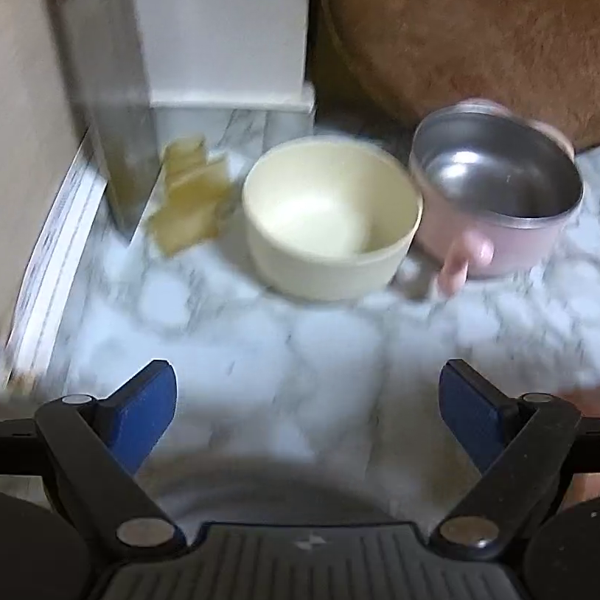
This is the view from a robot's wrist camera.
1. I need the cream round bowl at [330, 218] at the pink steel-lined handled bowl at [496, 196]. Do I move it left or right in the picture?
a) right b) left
a) right
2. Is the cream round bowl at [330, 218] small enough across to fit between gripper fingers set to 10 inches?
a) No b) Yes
b) Yes
